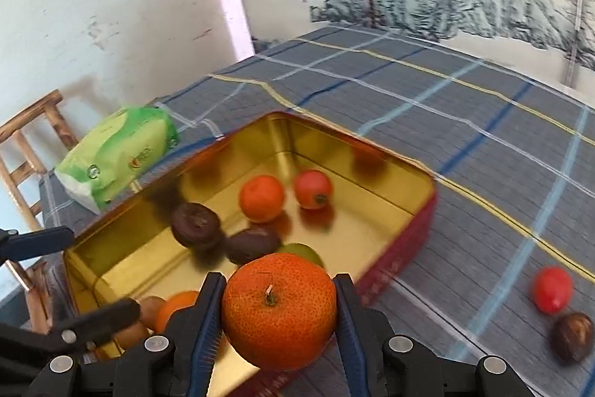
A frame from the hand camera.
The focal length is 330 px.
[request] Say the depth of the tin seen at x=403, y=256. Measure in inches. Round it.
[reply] Looks like 8 inches.
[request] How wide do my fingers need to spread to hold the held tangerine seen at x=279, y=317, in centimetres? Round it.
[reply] 4 centimetres
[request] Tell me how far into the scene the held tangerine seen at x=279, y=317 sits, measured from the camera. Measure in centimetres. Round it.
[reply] 9 centimetres from the camera.
